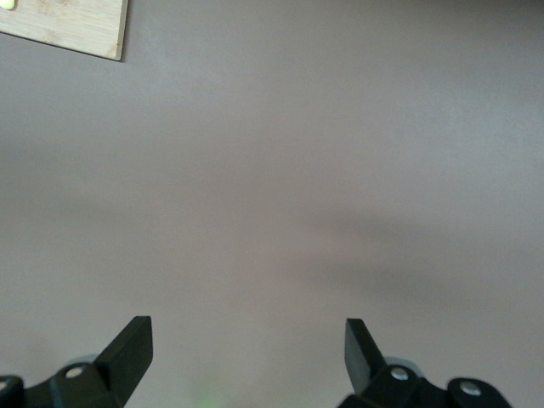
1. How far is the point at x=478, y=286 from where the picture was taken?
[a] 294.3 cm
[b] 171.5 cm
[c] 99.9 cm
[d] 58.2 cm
[d]
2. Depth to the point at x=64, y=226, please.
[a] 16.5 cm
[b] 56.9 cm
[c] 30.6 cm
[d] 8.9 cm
[b]
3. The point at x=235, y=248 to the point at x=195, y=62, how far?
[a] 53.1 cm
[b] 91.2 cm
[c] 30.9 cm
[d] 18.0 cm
[c]
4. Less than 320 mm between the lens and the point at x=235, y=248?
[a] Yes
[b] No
[b]
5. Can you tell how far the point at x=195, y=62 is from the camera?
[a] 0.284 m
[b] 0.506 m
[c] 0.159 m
[b]
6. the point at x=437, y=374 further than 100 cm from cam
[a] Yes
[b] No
[b]
